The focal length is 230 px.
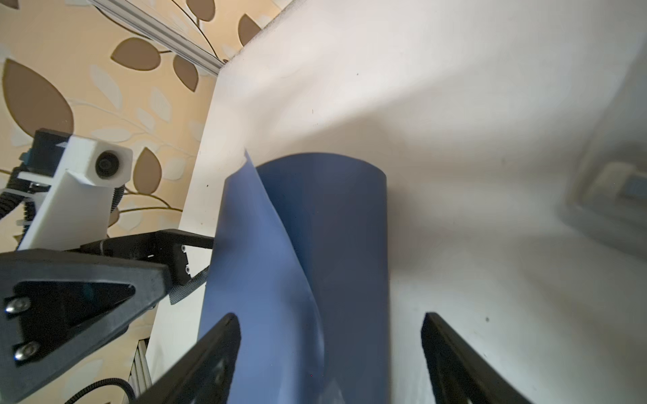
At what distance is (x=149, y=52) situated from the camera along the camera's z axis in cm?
57.7

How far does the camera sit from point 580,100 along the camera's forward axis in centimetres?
11.3

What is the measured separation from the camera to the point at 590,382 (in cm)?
9.3

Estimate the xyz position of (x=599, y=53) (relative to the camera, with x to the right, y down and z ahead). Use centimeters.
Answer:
(13.3, -6.6, 11.1)

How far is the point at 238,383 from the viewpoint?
120 millimetres

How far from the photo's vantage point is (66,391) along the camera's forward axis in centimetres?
50.6

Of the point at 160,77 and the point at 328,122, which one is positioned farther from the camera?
the point at 160,77

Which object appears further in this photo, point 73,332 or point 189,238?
point 189,238

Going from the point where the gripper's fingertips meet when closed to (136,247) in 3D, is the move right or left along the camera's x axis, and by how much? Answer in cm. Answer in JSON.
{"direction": "left", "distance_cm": 16.8}

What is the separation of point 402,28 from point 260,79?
0.286 meters

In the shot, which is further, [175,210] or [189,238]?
[175,210]

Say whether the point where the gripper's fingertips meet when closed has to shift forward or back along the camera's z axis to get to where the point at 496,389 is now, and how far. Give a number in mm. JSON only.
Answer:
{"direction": "back", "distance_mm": 30}

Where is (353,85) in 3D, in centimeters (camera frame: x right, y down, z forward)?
(2.2, -10.6, 23.1)

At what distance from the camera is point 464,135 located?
5.79 inches

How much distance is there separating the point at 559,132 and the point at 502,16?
8.5cm

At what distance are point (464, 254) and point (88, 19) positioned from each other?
0.824m

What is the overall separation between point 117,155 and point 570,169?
29.8 cm

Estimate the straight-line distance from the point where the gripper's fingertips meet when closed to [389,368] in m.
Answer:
0.086

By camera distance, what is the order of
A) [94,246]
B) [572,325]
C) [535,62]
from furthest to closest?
[94,246]
[535,62]
[572,325]

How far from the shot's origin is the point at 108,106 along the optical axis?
52.9cm

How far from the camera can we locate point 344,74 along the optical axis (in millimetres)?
243

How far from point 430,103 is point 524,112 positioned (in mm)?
57

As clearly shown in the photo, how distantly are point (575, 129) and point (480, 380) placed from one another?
0.122 metres

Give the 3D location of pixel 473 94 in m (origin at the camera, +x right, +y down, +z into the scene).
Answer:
(0.093, -0.063, 0.148)

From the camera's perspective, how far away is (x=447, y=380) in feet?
0.274

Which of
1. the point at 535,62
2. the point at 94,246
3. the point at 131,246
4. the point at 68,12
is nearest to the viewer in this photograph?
the point at 535,62

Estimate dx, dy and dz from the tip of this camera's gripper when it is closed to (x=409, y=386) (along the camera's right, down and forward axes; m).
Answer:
(0.049, 0.060, 0.045)
